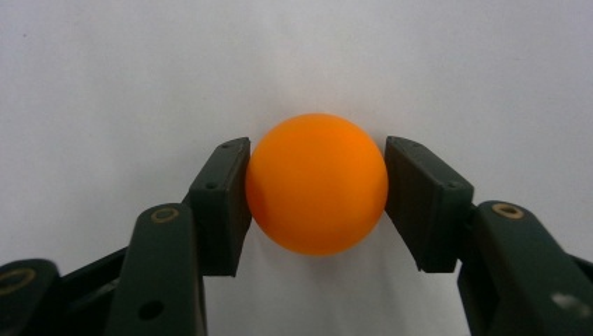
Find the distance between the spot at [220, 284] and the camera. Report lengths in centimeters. 11.1 cm or so.
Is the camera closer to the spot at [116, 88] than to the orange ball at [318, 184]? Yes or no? No
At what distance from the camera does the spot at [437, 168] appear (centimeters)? 7.5 cm or so.
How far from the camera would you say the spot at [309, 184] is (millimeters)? Somewhere near 74 mm.
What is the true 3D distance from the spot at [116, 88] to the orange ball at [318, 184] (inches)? About 3.5 in, straight-line.
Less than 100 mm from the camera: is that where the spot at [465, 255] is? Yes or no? Yes
